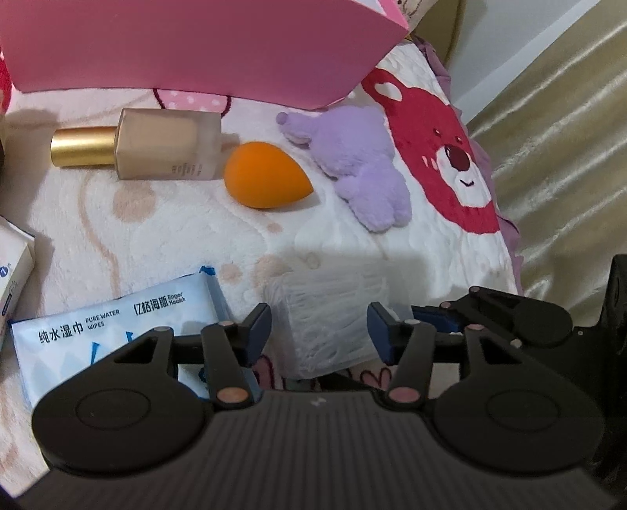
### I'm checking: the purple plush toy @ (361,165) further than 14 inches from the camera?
no

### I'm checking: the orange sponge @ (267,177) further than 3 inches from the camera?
yes

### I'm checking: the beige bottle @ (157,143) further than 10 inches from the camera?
no

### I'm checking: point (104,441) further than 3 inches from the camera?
no

